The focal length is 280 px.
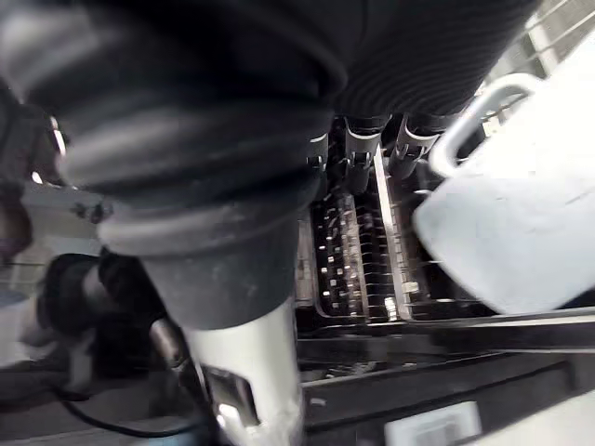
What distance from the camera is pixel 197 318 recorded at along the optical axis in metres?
0.069

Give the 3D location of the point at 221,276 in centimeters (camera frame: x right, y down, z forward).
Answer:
(-1.5, 0.9, 6.1)

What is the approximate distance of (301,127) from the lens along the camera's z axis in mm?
61

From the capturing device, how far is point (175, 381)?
10.9cm

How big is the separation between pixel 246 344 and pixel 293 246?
2.7 centimetres

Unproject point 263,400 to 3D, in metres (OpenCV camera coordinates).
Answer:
(-0.007, 0.047, 0.079)

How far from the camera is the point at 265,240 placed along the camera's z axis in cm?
6.0

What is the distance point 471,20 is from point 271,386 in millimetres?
98

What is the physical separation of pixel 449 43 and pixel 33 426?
7.10 inches

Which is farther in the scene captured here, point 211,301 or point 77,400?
point 77,400

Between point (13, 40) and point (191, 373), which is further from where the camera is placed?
point (191, 373)

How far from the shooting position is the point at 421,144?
136 millimetres

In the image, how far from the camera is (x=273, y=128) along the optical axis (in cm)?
5.7

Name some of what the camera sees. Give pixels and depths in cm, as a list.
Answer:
- white cup (507, 223): 13.5 cm

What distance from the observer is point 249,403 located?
7.8cm

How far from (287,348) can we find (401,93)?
0.084 metres

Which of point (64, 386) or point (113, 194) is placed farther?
point (64, 386)

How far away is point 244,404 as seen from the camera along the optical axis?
7.8 cm
